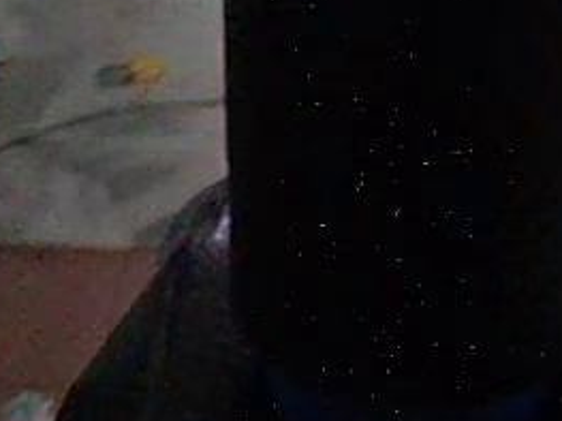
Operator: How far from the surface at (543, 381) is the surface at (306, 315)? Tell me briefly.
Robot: Approximately 1.8 centimetres.
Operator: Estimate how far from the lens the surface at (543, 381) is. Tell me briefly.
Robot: About 6.3 centimetres.
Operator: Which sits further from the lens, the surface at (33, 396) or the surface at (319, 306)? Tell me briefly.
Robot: Looks like the surface at (33, 396).
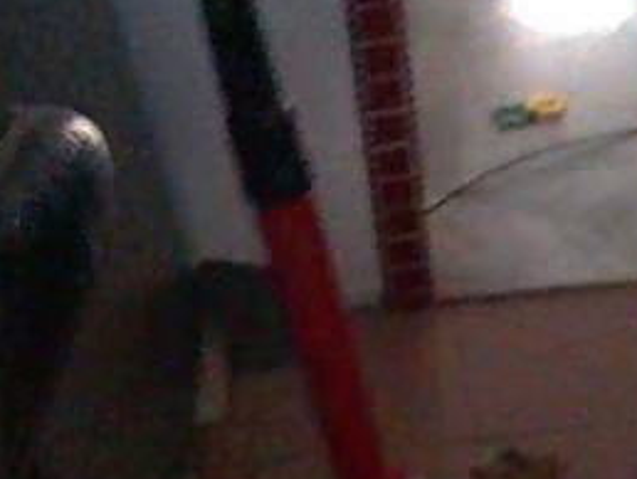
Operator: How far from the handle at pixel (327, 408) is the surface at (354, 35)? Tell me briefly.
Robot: Approximately 94.3 centimetres.
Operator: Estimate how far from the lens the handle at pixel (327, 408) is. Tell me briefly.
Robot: About 36.5 centimetres.
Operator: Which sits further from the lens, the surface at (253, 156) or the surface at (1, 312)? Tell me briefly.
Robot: Looks like the surface at (253, 156).
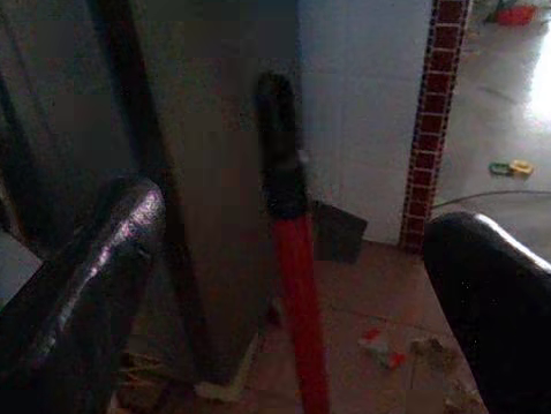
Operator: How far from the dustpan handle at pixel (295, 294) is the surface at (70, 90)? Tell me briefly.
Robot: Approximately 48.0 centimetres.
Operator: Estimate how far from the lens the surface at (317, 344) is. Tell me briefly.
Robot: About 30.3 centimetres.
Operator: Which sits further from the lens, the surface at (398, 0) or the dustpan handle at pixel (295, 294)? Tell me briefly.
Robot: Looks like the surface at (398, 0).
